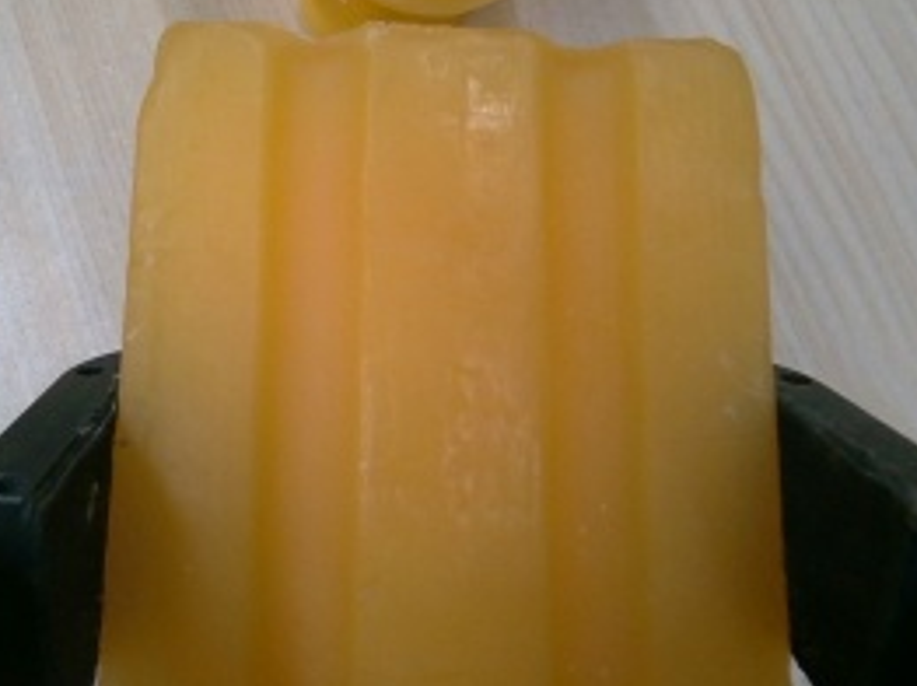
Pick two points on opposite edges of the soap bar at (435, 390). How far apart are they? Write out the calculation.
Actual span ≈ 6.5 cm
Opposite edges: (124, 390), (771, 390)
Span in pixels = 771 - 124 = 647 px
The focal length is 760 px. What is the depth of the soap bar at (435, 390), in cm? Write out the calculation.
Depth = focal length * actual span / span in pixels = 760 * 6.5 / 647 = 7.6 cm
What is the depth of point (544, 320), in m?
0.077
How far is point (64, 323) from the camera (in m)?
0.167
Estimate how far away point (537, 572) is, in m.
0.073
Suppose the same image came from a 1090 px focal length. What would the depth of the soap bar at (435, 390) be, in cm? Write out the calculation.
Depth = focal length * actual span / span in pixels = 1090 * 6.5 / 647 = 11.0 cm
